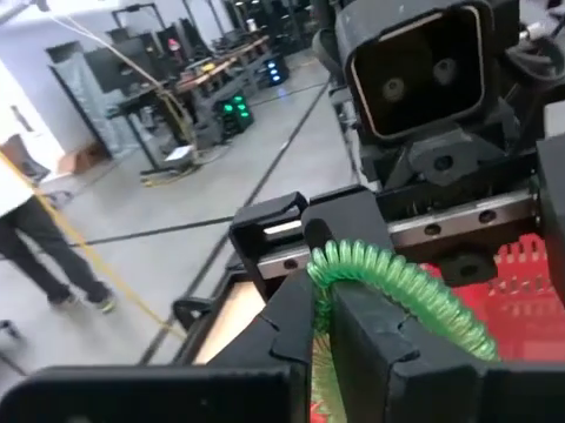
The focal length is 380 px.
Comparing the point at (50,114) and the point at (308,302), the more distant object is the point at (50,114).
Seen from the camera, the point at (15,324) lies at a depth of 9 feet.
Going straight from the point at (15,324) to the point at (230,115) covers 10 feet.
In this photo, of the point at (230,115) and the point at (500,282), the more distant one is the point at (230,115).
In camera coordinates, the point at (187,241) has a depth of 9 feet.
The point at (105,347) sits 7 feet from the camera.
